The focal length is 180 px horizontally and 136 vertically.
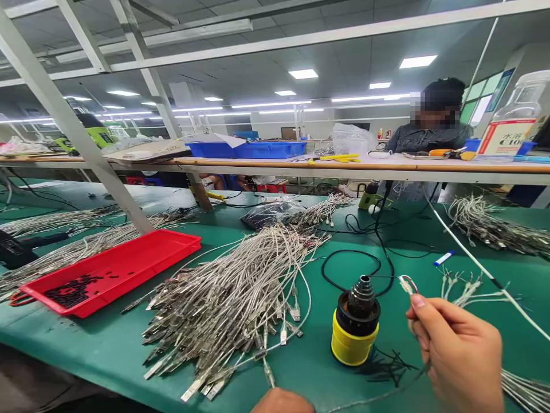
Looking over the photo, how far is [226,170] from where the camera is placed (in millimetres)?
554

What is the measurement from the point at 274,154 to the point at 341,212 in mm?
617

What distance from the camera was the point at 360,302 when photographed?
24.2 centimetres

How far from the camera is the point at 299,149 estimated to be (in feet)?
2.20

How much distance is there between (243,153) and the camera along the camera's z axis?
0.61 metres

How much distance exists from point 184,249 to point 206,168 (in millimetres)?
410

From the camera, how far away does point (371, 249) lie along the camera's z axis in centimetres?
63.8

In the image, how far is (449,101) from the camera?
2.314 ft

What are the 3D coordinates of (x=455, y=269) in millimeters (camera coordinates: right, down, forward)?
(598, 280, 496)

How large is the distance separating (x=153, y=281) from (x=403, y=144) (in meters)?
1.43

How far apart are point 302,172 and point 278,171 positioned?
0.07 meters

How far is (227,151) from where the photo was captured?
625 millimetres

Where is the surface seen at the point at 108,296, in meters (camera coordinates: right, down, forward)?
(-0.449, 0.331, 0.603)

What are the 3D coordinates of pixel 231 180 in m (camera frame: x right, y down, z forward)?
(-0.537, -0.445, 2.531)

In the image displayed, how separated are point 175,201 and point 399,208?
4.875 feet

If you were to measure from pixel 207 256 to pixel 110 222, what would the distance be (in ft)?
2.57

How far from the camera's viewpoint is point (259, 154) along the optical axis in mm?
581

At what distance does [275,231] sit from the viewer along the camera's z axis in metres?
0.72
